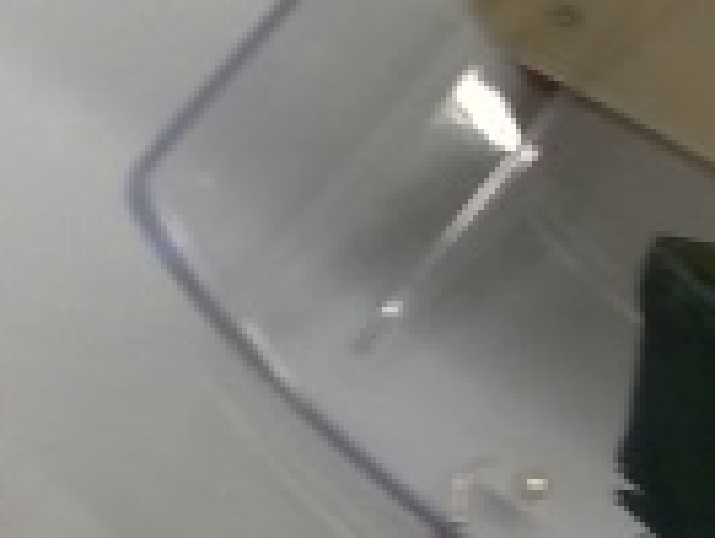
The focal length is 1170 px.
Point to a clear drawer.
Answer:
(465, 341)

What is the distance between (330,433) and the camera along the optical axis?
0.651 ft

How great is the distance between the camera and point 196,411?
199 mm

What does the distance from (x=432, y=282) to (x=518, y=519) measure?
0.146ft

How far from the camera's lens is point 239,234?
0.709 ft

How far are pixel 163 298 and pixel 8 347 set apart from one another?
2.9 cm

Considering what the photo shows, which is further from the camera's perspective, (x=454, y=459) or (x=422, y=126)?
(x=422, y=126)

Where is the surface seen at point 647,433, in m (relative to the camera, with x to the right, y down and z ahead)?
(0.024, 0.014, 0.103)

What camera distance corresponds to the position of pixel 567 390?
8.07 inches

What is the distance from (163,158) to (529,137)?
70 millimetres

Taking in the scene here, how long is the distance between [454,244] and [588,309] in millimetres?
26

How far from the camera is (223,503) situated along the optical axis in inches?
7.53

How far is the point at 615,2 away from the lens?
22.7 centimetres

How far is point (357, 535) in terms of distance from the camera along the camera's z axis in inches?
7.48

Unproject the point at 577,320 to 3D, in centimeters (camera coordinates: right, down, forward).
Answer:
(3.8, 0.9, 21.2)

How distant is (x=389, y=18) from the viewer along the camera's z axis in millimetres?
225

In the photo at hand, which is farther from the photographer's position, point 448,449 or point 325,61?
point 325,61
